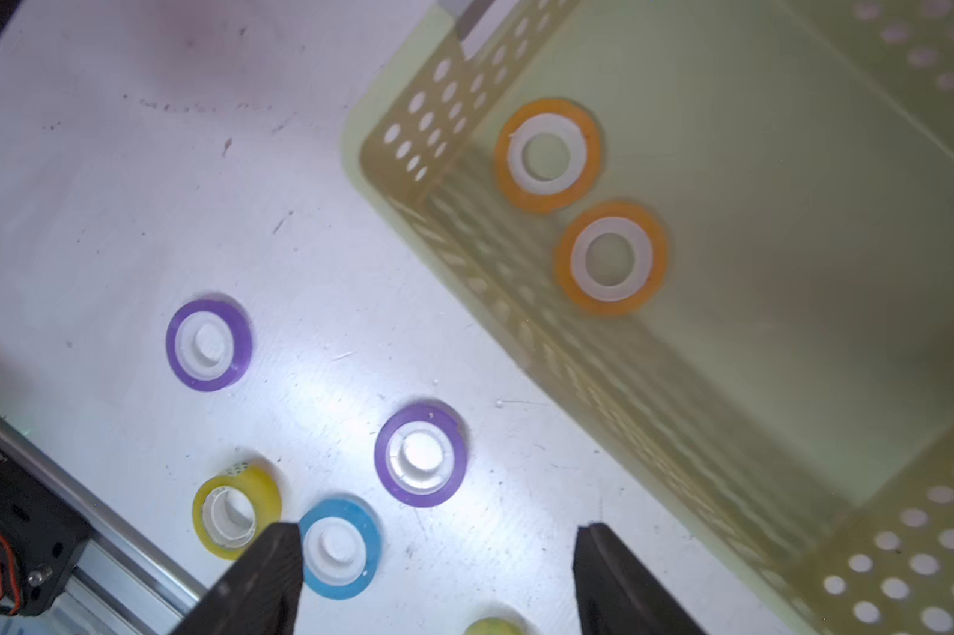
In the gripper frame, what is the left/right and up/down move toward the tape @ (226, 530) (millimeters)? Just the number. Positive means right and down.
(-138, 133)
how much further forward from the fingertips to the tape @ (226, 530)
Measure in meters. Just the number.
0.105
